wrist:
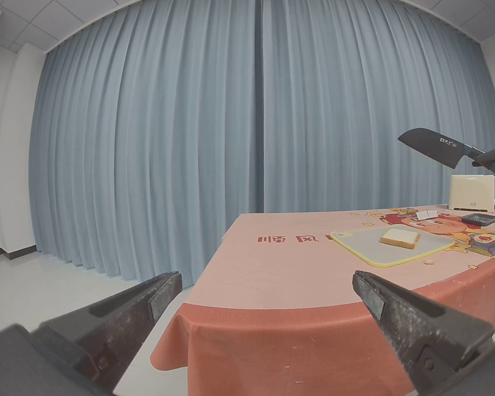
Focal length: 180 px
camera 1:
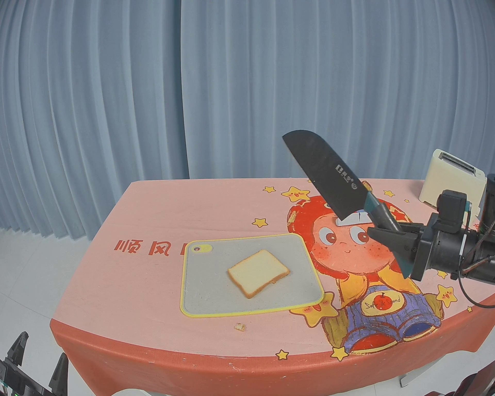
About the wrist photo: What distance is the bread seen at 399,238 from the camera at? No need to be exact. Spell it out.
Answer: Thirty-one centimetres
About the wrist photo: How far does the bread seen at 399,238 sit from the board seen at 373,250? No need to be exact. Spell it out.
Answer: Eight centimetres
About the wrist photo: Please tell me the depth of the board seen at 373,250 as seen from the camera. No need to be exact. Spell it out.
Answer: Thirty centimetres
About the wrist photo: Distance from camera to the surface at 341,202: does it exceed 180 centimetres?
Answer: No
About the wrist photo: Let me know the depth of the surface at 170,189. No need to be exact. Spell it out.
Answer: One hundred twenty-nine centimetres
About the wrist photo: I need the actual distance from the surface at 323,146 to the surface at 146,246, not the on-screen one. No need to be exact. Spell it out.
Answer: One hundred fifty-five centimetres
